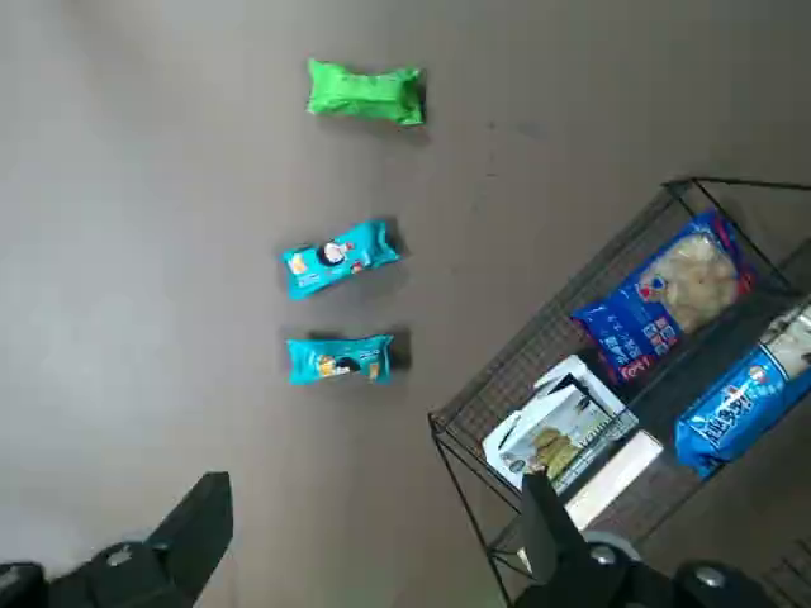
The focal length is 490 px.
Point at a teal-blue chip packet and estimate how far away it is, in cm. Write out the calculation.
Pixel: (317, 360)
Edges: (291, 360), (389, 358)
Size in pixels = √((389 - 291)² + (360 - 358)²) = 98 px
Actual size ≈ 11.4 cm
Distance from the camera = focal length · actual size / size in pixels = 490 · 11.4 / 98 = 57.0 cm
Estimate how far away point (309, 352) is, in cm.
56.0
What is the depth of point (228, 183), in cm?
56.8
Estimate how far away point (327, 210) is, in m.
0.57
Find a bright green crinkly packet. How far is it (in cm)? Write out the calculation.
Pixel: (375, 95)
Edges: (312, 88), (418, 97)
Size in pixels = √((418 - 312)² + (97 - 88)²) = 106 px
Actual size ≈ 11.7 cm
Distance from the camera = focal length · actual size / size in pixels = 490 · 11.7 / 106 = 54.1 cm
